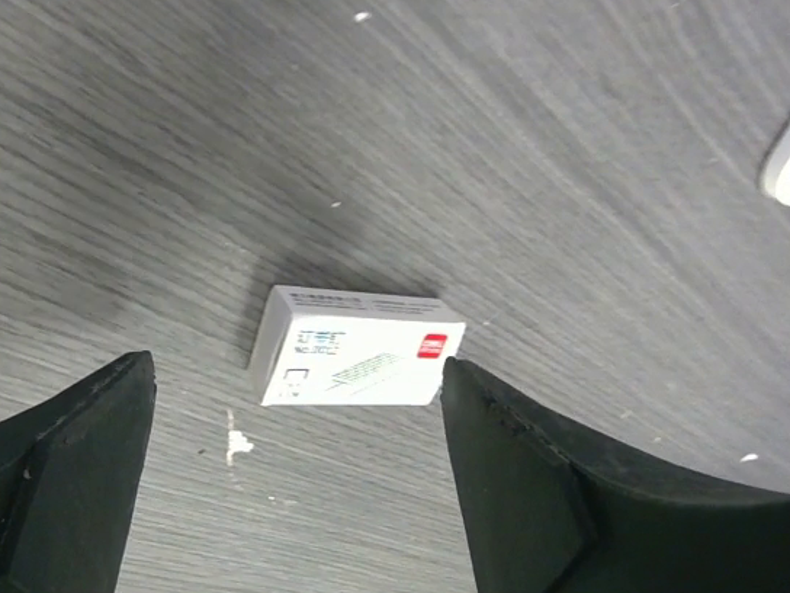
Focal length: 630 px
distance, fingertips to the small white carton located at x=355, y=348:
2.7 cm
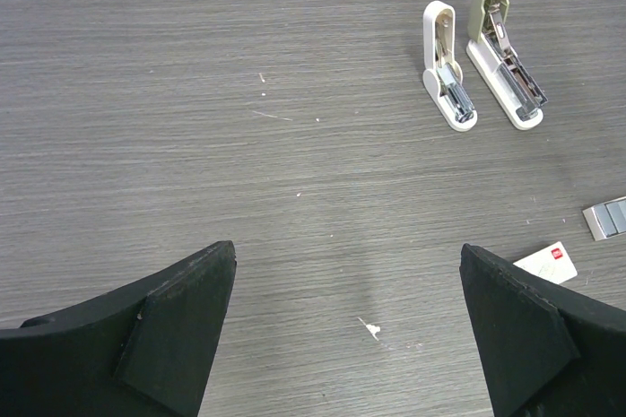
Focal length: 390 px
distance, fingertips to the stubby white stapler located at x=441, y=76:
25.2 cm
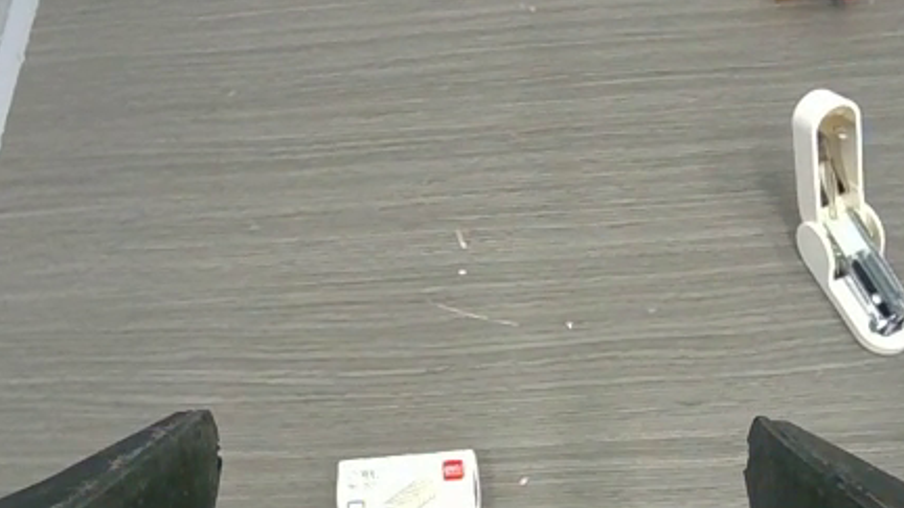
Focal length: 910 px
distance, fingertips to the stubby white stapler located at x=838, y=218:
28.4 cm
